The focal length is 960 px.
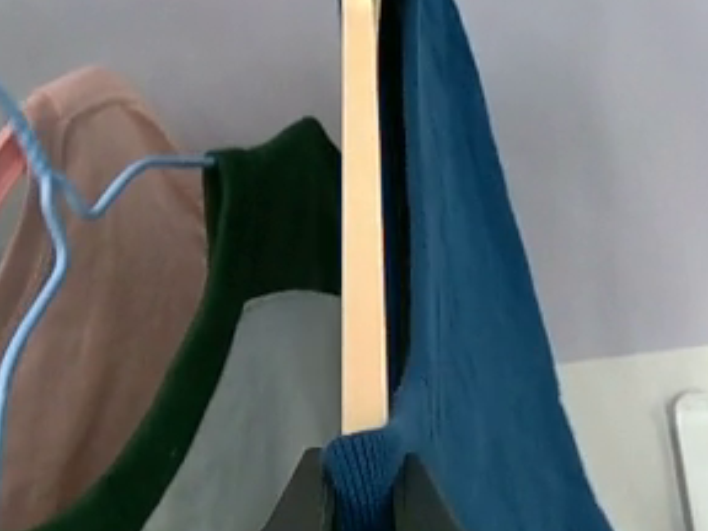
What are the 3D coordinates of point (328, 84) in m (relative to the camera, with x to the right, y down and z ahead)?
(-0.015, -0.108, 0.593)

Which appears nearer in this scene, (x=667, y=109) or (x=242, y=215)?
(x=242, y=215)

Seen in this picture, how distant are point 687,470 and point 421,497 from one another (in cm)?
59.2

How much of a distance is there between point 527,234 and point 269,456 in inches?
12.99

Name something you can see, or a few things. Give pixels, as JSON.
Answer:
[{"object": "t-shirt", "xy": [468, 347]}, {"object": "hanger", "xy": [360, 126]}]

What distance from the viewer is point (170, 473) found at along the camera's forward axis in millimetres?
337

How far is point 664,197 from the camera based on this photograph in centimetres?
64.8

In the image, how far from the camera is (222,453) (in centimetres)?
36.8

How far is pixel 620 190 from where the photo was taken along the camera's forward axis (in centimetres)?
64.5

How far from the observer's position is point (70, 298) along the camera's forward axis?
0.399 meters

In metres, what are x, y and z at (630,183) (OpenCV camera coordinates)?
(0.184, -0.054, 0.640)

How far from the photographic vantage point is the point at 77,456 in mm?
370

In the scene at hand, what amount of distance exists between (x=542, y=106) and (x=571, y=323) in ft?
0.661

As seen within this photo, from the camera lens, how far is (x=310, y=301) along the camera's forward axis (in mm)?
447

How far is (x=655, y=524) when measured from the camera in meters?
0.648

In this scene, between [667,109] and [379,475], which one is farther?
[667,109]

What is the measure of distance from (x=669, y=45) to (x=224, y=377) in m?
0.350

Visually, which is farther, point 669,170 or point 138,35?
point 669,170
